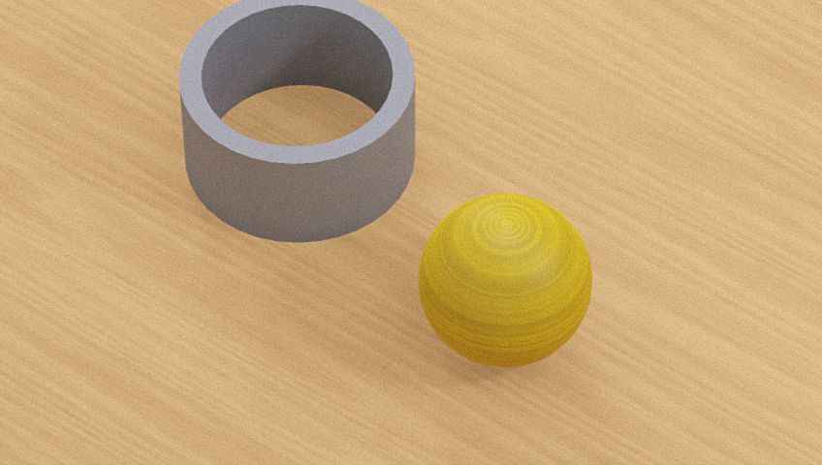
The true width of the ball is 0.2 feet.
